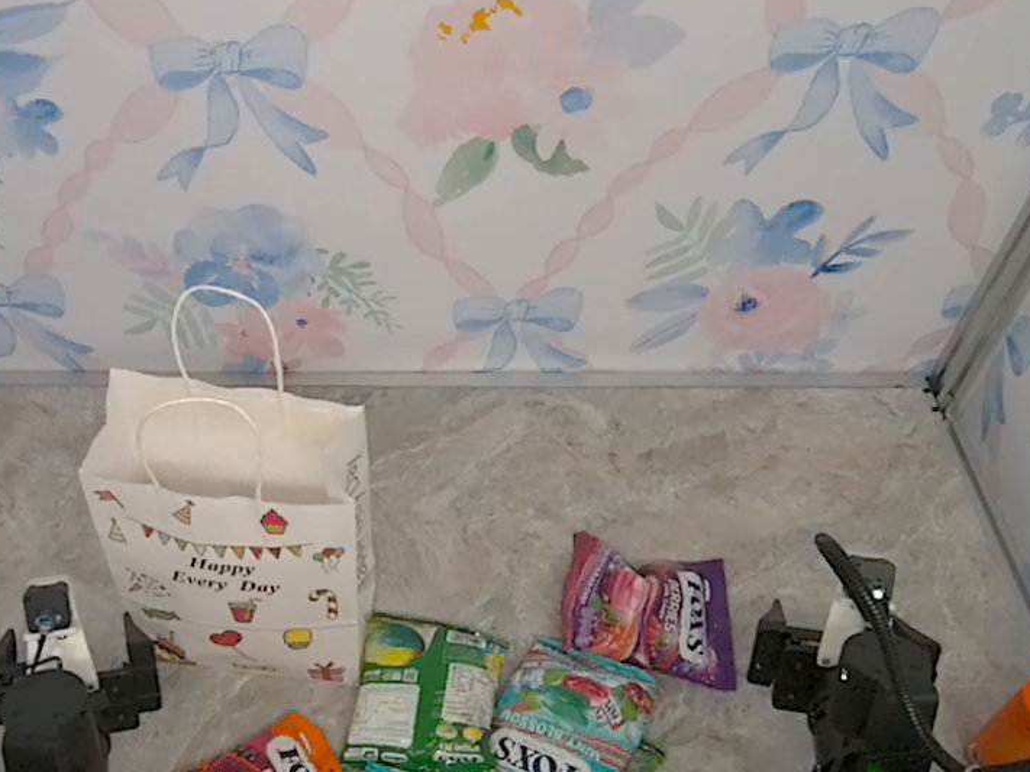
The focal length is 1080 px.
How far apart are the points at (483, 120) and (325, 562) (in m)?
0.476
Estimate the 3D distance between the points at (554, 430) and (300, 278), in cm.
32.3
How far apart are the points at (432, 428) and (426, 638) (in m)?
0.293
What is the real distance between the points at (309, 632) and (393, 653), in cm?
10.1
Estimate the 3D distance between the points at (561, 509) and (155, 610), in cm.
44.2
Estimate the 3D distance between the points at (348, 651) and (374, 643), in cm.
6.5
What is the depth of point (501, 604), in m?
1.048
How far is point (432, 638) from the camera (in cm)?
98.3
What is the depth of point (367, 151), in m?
1.056
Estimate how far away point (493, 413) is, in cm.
120.7
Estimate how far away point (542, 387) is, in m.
1.234
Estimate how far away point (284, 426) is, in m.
0.877
